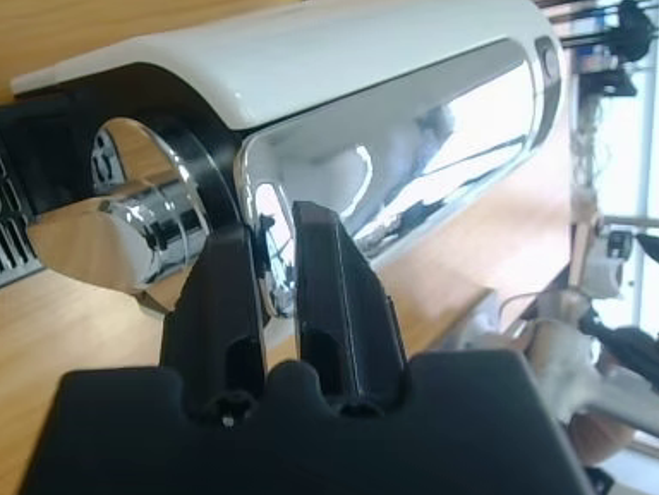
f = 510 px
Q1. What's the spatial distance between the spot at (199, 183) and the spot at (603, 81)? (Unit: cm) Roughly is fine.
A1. I get 191 cm.

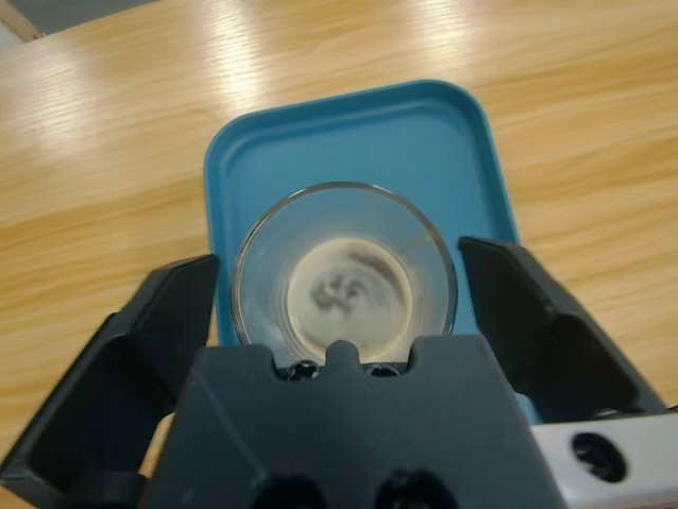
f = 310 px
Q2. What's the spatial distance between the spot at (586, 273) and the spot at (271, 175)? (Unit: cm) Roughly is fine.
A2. I get 19 cm.

